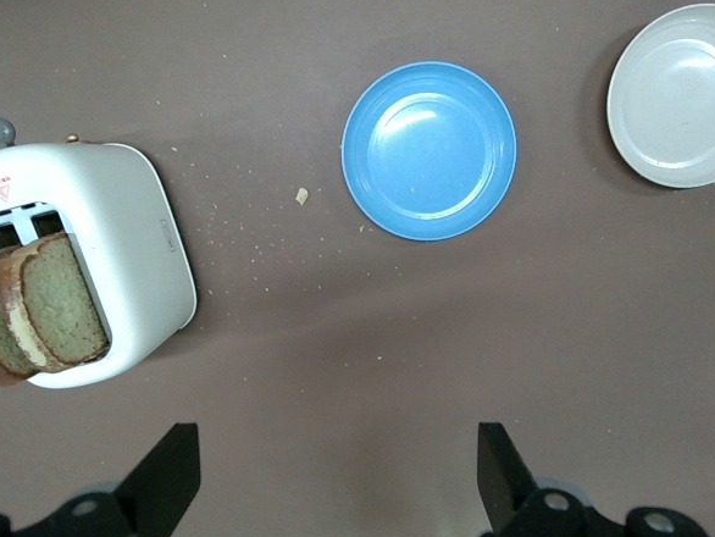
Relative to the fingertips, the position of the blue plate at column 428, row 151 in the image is higher.
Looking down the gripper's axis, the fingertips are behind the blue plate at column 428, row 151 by 15.7 inches.
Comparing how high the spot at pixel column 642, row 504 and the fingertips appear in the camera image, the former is lower.
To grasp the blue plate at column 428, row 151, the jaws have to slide right.
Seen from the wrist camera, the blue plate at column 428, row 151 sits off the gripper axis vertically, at 5.8 inches up.
